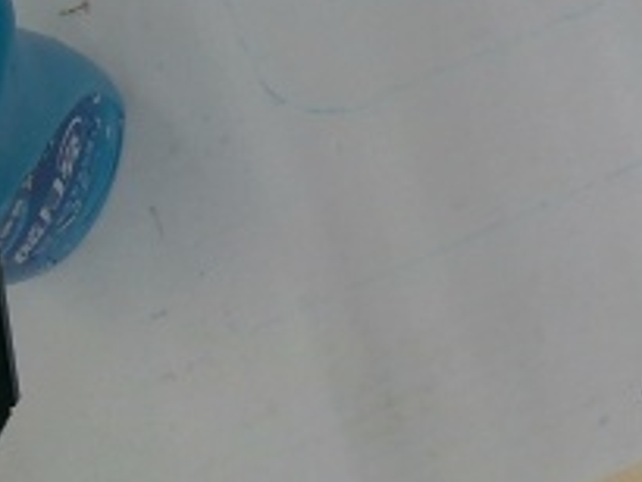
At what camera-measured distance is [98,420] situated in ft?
0.947

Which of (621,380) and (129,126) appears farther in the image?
(621,380)

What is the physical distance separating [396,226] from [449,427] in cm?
9.2

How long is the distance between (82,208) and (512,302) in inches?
7.36

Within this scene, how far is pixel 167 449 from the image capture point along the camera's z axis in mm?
293

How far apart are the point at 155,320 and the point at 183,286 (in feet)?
0.063

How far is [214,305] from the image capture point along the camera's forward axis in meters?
0.293

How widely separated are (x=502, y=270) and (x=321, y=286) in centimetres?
8.0

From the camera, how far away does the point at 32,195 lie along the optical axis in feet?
0.627

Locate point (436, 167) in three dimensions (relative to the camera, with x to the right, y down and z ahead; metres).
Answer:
(0.049, -0.032, 0.302)

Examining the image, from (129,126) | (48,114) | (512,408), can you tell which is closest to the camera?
(48,114)

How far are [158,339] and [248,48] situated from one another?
0.131 meters

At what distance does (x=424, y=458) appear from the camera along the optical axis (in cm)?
30.8

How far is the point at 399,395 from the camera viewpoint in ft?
1.000

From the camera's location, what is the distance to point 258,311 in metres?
0.295

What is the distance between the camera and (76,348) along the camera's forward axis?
286mm

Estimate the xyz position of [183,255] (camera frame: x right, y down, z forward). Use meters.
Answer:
(-0.060, 0.006, 0.290)

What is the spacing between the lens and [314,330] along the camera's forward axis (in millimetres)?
299

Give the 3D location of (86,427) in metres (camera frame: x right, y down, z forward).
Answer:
(-0.102, 0.081, 0.288)

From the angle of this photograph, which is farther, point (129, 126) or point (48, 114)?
point (129, 126)

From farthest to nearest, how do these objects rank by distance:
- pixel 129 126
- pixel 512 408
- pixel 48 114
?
1. pixel 512 408
2. pixel 129 126
3. pixel 48 114

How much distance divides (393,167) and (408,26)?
61mm
